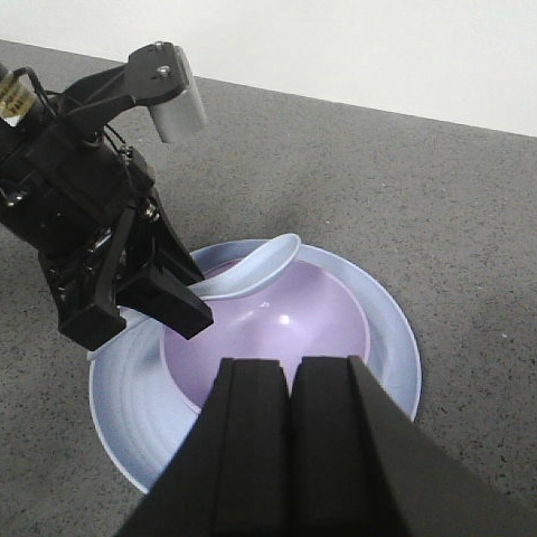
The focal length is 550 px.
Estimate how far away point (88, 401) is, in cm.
38.5
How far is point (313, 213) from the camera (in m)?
0.526
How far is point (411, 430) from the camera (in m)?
0.086
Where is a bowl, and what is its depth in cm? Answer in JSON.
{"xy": [305, 313], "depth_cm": 40.6}
